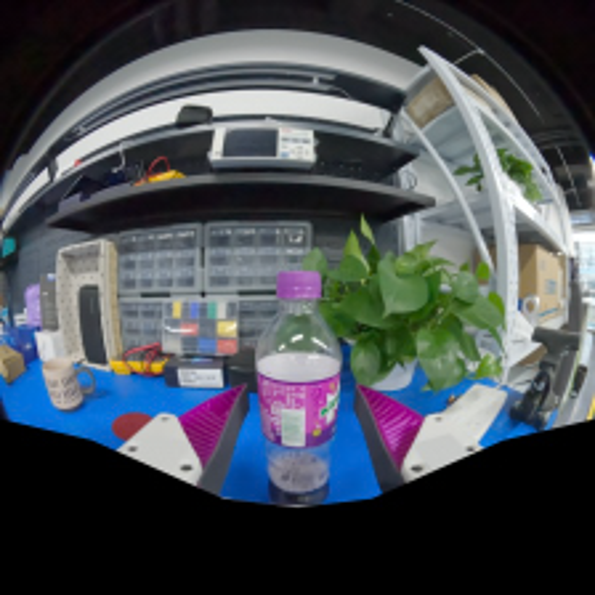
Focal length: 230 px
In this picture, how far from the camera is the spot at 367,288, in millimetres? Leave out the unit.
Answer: 306
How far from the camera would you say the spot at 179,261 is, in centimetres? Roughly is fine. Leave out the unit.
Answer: 54
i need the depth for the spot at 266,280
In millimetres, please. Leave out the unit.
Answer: 584
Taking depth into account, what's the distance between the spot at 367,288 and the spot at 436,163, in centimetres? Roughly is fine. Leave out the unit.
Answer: 63
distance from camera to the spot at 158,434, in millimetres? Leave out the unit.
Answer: 75
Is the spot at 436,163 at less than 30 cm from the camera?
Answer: No.
